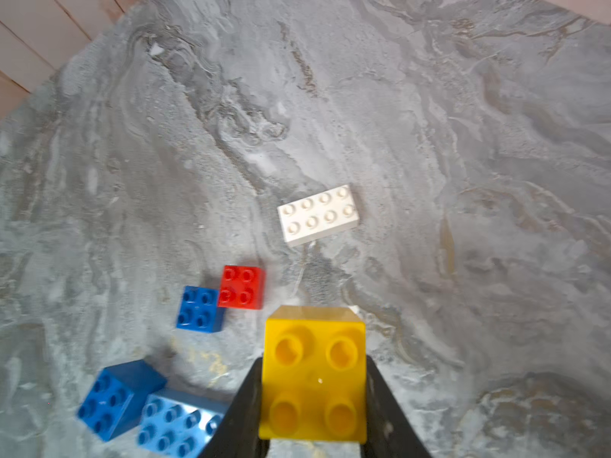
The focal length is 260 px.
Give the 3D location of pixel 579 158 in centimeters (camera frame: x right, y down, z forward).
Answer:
(24.2, -5.8, 21.6)

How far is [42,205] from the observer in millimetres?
294

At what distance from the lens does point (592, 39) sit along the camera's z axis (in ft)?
0.81

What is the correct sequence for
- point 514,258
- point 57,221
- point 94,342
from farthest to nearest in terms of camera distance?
point 57,221
point 94,342
point 514,258

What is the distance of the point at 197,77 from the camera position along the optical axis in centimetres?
31.4

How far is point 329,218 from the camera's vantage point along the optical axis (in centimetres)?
21.6

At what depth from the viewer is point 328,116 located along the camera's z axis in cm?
26.9

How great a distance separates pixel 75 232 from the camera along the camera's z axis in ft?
0.91

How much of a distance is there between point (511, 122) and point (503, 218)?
93mm

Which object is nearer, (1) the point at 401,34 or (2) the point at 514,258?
(2) the point at 514,258

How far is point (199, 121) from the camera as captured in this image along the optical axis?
0.29m

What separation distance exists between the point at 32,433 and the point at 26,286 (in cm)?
12.5

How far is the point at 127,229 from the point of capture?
0.27 metres

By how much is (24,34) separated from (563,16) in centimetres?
66.7

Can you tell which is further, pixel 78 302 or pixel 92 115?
pixel 92 115

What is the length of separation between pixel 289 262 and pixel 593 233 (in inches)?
9.85

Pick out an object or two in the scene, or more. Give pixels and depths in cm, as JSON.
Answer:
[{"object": "square blue plastic brick", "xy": [199, 308], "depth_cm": 21.6}, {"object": "oblong light-blue brick", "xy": [176, 424], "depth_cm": 20.0}, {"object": "square red plastic brick", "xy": [242, 286], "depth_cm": 21.5}, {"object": "oblong white plastic brick", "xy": [318, 214], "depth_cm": 21.8}]

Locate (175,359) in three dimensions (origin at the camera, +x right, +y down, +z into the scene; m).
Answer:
(-0.110, 0.104, 0.225)
